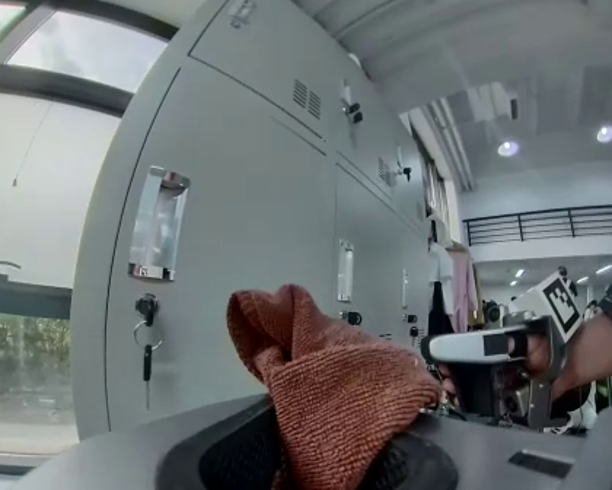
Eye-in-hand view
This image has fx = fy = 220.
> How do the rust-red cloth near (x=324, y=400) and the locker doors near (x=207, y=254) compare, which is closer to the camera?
the rust-red cloth
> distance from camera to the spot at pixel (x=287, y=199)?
about 282 millimeters
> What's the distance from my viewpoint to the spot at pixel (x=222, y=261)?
about 203 millimeters
